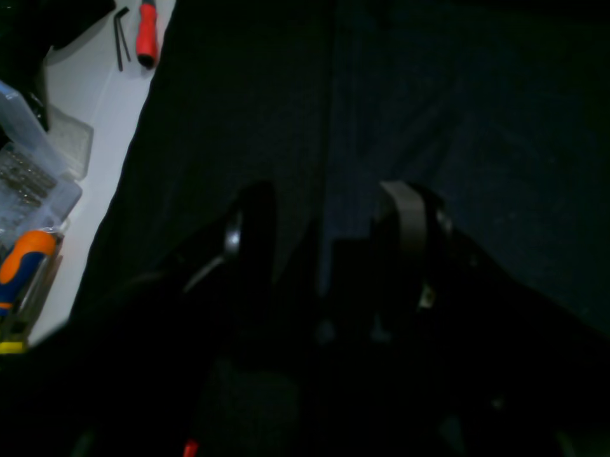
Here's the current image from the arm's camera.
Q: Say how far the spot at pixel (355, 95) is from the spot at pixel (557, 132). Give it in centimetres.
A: 13.6 cm.
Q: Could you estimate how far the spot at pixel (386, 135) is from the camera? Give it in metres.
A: 0.236 m.
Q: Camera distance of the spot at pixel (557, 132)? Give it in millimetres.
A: 196 mm.
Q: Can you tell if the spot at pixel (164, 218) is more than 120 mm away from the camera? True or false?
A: True.
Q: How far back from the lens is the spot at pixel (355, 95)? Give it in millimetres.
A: 256 mm.
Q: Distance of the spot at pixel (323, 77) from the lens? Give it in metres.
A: 0.273 m.
